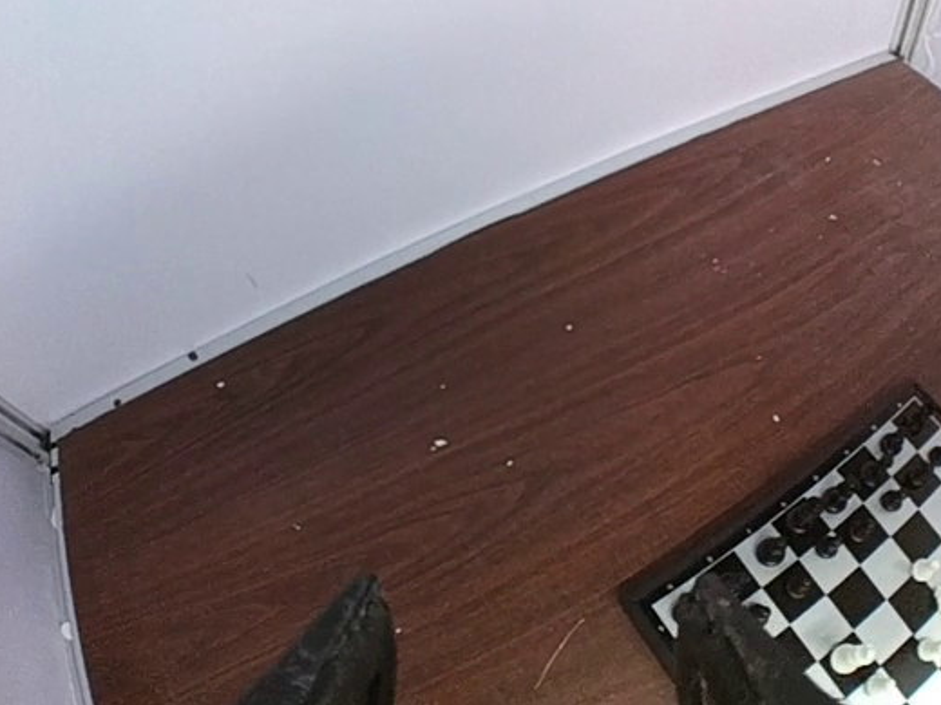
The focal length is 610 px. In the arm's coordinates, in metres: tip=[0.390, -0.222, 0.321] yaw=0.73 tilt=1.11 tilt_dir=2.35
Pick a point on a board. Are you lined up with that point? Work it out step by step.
Board: pixel (657, 595)
Going straight down, the gripper lands at: (582, 679)
Offset right in the image ≈ 0.050 m
Offset up in the image ≈ 0.052 m
Image right, in the arm's axes = (cos(yaw), sin(yaw)) = (cos(0.73), sin(0.73)) = (0.745, 0.667)
Image up, in the arm's axes = (-sin(yaw), cos(yaw)) = (-0.667, 0.745)
Move = offset right × image right + offset up × image up = 0.050 × (0.745, 0.667) + 0.052 × (-0.667, 0.745) = (0.003, 0.072) m
Target = tip + move = (0.390, -0.222) + (0.003, 0.072) = (0.393, -0.150) m
Length of the move = √(0.003² + 0.072²) = 0.072 m
Lined up (within 0.02 m)? 0.072 ≥ 0.02, so no
